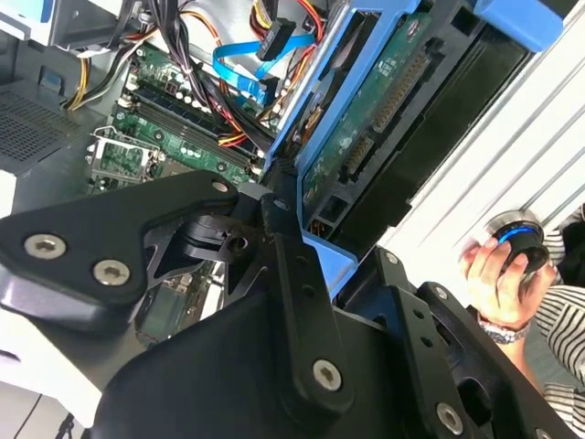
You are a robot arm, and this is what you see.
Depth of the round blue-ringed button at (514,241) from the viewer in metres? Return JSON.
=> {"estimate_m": 0.428}
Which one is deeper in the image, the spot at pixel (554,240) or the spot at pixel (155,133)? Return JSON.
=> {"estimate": "spot at pixel (554,240)"}
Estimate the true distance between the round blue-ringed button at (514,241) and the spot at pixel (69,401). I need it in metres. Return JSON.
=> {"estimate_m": 0.476}
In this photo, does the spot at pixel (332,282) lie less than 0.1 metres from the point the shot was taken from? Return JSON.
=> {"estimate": false}
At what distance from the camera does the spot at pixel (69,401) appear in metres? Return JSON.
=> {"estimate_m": 0.062}
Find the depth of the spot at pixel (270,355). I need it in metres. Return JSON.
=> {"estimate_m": 0.069}
